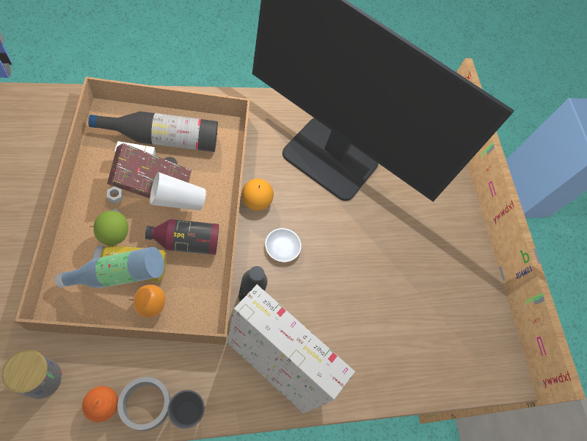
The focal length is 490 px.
The bottle near (115, 270) and the spot at (339, 111) are 0.597 m apart.
The distance from the camera to the monitor near (369, 98) is 1.049 m.
From the monitor near (369, 98) to the nut near (113, 191) it is 0.620 m.
In the comparison between the bottle near (115, 270) and the nut near (113, 191), the closer to the camera is the bottle.
A straight line from the spot at (95, 169) to the spot at (563, 430) would be 1.305 m long.
When the spot at (563, 430) and the spot at (95, 56) are compared by distance to the camera, the closer is the spot at (563, 430).
